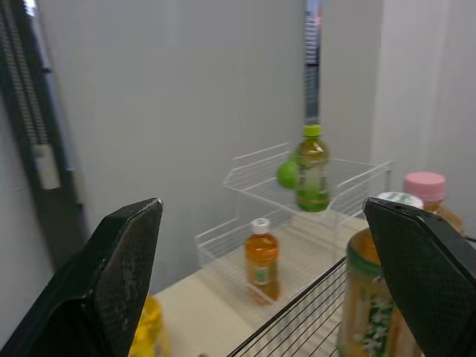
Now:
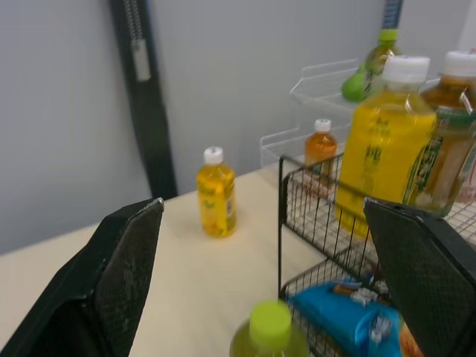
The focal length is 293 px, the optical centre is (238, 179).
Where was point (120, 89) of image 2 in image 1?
[20, 200]
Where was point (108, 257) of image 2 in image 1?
on the gripper
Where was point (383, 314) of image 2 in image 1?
out of view
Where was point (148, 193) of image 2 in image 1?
hidden
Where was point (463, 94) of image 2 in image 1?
hidden
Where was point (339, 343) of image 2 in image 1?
out of view
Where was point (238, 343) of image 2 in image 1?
out of view
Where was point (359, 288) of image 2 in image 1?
out of view
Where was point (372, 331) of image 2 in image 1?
out of view
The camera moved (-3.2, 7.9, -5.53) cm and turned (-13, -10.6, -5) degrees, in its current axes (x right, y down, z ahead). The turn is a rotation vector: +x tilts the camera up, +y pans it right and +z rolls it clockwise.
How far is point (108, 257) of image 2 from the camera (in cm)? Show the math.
Same point in image 1: it moves with the camera, so can't triangulate
Depth by eye ≈ 6.3 cm
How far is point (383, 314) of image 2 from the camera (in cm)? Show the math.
Same point in image 1: out of view, so can't triangulate
Depth by eye ≈ 27.6 cm
